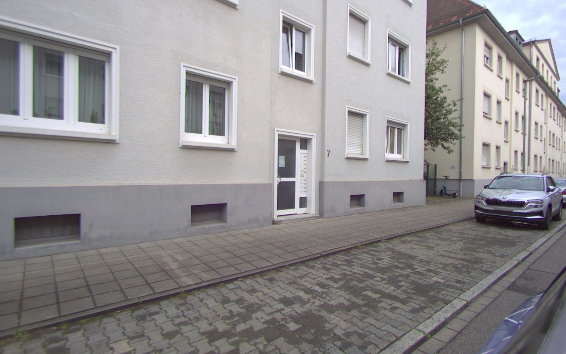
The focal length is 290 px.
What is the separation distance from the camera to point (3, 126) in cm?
411

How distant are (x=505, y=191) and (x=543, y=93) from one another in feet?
95.9

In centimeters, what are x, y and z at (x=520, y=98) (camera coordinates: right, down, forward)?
(1953, -582, 2371)

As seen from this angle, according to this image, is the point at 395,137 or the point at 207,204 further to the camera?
the point at 395,137

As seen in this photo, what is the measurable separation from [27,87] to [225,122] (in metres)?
3.41

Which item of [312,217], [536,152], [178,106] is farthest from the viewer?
[536,152]

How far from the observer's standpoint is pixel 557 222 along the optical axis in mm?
9380

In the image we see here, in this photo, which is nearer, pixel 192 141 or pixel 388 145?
pixel 192 141

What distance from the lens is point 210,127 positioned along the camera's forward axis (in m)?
6.68

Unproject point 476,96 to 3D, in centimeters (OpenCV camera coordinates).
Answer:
(1149, -431, 1706)

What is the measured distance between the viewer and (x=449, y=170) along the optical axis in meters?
18.1

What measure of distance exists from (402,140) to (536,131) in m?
23.9

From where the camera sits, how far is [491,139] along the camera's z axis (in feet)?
62.1

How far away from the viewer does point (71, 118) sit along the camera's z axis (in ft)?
15.9

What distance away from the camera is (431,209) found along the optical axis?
11192mm

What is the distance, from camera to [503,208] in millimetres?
8608

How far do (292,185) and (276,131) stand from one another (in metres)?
1.68

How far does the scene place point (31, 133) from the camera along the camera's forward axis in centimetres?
429

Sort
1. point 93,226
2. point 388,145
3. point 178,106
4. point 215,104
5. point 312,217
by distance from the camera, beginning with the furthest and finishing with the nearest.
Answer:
point 388,145 > point 312,217 > point 215,104 > point 178,106 > point 93,226

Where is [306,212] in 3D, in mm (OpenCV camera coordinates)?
(789, 1095, 8573)

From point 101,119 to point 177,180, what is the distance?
1664 millimetres

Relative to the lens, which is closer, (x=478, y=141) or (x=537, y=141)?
(x=478, y=141)

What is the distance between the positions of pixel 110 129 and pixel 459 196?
18.7 metres
